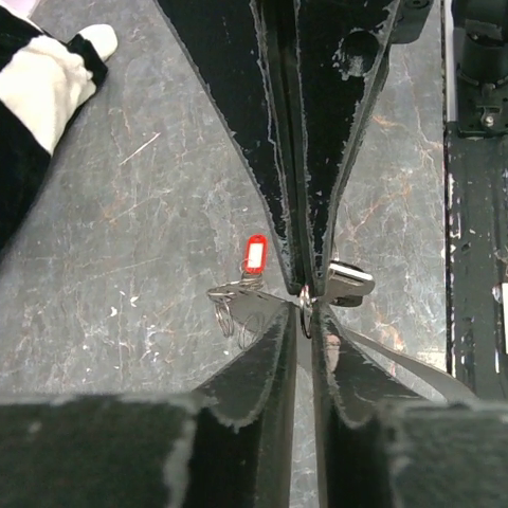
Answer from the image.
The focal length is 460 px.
Query: Left or right of the claw is the red key at (x=253, y=255)?
Result: left
Query: Still short of the red key at (x=253, y=255) after the jaws advance 0.1 metres straight ahead? Yes or no?
Result: Yes
